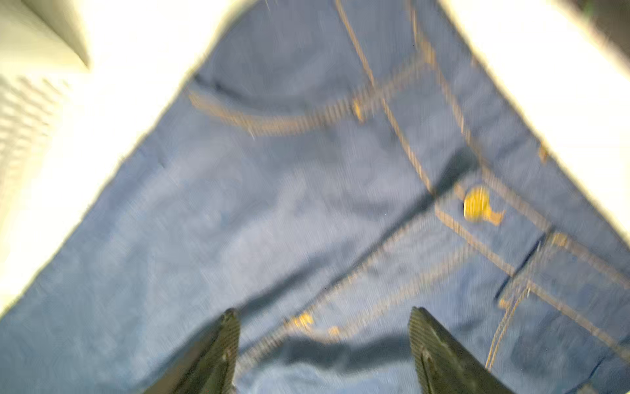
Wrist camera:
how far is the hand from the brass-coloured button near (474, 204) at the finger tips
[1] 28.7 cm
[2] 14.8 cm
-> [2]
